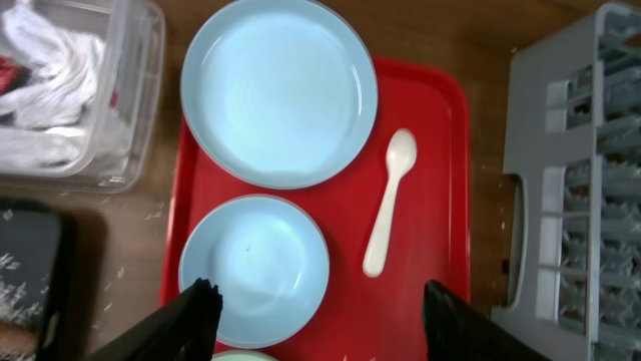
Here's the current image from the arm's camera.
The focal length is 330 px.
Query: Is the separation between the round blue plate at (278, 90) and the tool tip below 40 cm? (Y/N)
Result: Y
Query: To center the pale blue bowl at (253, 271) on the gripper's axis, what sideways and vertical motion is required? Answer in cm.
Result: 6 left, then 14 down
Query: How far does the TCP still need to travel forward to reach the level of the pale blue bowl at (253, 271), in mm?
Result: 166
